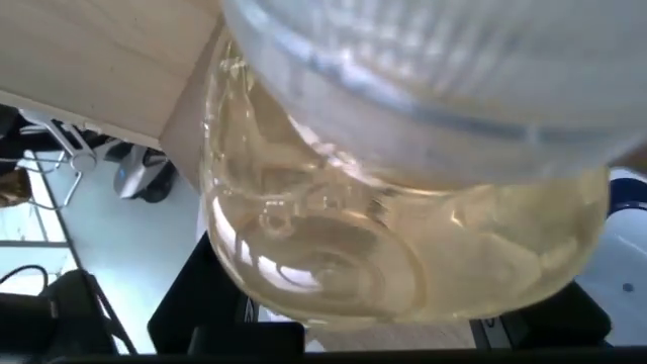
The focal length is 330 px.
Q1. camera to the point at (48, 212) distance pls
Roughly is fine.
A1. 238 cm

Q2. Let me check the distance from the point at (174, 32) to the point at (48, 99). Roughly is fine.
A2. 20 cm

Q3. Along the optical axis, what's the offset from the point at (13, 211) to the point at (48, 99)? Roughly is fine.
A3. -179 cm

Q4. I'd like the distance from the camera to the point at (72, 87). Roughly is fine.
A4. 46 cm

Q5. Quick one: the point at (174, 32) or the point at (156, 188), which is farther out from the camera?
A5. The point at (156, 188)

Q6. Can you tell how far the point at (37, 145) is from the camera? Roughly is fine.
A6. 213 cm

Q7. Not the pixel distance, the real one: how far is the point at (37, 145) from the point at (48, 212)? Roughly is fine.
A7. 56 cm

